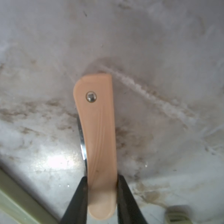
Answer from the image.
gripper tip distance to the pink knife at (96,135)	4.2 centimeters
